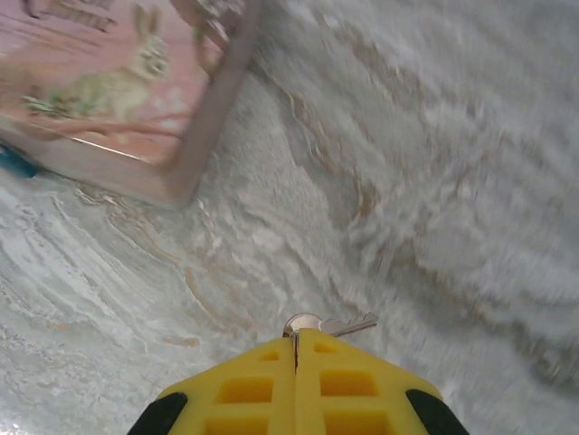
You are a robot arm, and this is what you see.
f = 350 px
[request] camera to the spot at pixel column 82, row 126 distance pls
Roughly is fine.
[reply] 18 centimetres from the camera.
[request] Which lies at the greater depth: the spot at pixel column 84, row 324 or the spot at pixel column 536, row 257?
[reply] The spot at pixel column 536, row 257 is further away.
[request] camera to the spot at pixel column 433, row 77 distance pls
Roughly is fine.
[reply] Close to 34 centimetres.
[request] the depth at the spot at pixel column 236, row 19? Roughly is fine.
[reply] Somewhere near 22 centimetres.
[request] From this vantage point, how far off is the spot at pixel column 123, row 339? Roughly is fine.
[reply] It's roughly 23 centimetres from the lens.
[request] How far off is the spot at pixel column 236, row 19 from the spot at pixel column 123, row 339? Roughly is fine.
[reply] The distance is about 22 centimetres.
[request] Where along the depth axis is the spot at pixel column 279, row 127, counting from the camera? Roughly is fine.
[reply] I'd say 30 centimetres.
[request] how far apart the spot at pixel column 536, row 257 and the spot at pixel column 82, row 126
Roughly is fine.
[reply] Roughly 34 centimetres.
